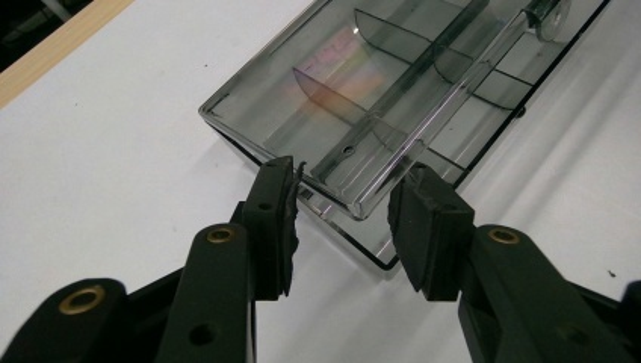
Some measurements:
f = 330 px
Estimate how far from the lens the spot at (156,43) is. 28.3 centimetres
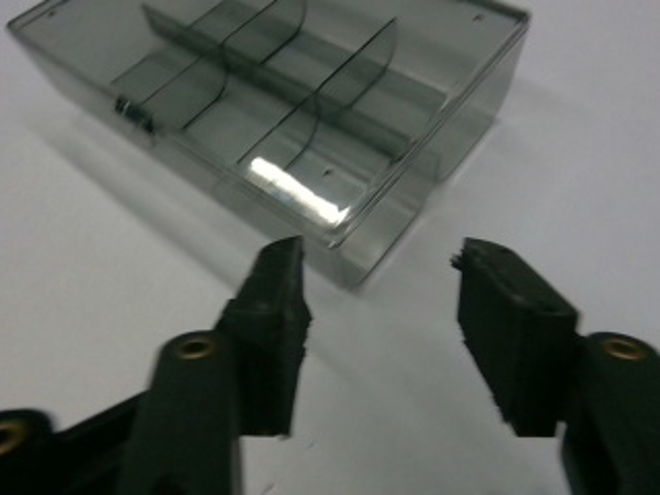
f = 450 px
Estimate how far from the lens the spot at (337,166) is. 20.3 centimetres
